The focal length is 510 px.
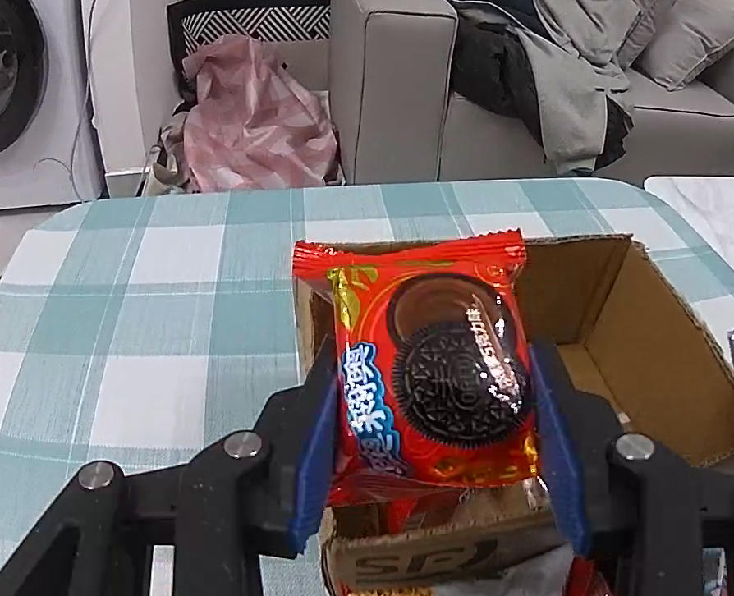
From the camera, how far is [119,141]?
3.775 feet

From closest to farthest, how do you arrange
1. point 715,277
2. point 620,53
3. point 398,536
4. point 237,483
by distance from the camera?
point 237,483 → point 398,536 → point 715,277 → point 620,53

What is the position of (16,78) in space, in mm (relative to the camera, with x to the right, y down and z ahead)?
(-857, -463, 904)

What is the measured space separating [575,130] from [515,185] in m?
0.568

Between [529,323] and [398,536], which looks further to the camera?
[529,323]

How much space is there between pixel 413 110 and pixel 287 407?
3.174ft

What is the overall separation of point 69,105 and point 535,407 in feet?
4.209

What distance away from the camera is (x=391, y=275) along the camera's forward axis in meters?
0.122

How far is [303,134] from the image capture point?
1318mm

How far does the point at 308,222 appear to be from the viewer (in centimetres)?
45.3

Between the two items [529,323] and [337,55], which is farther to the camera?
[337,55]

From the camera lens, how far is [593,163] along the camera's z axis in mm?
984

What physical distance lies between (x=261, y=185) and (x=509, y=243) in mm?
1138

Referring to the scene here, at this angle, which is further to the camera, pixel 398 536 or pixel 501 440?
pixel 398 536

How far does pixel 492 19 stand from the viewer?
100.7 cm

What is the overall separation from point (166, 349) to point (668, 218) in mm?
509

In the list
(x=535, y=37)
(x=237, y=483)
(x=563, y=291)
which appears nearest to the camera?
(x=237, y=483)

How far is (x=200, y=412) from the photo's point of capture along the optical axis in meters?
0.302

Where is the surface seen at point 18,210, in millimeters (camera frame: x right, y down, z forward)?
(-1000, -196, 1172)

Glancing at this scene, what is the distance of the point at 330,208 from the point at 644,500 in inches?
16.94

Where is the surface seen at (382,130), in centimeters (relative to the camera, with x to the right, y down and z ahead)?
(2.7, -34.2, 100.1)

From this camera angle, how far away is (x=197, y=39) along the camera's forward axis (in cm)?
140.3

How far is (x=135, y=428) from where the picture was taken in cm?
28.8
